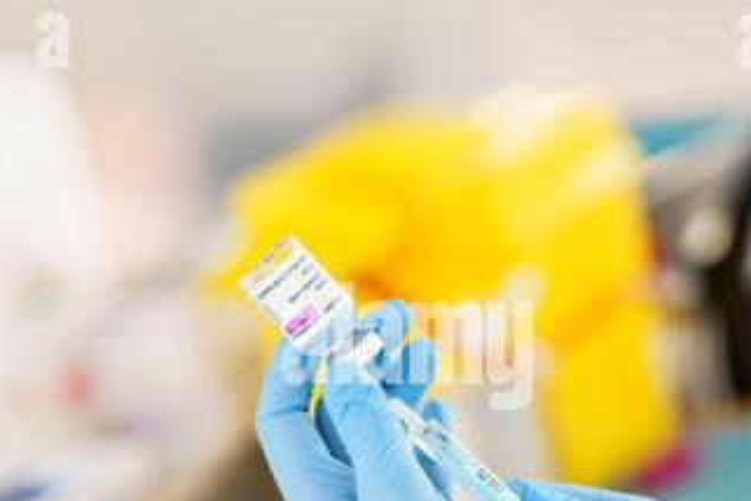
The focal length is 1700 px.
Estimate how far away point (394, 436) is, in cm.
57.6
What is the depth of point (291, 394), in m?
0.593
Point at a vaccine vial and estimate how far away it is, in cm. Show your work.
Location: (307, 305)
Opposite edges: (258, 261), (368, 361)
Size in the image = sqrt((368 - 258)**2 + (361 - 261)**2) = 149 px
Real size ~ 4.9 cm
Depth = focal length * real size / size in the image = 1700 * 4.9 / 149 = 55.9 cm
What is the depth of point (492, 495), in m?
0.597
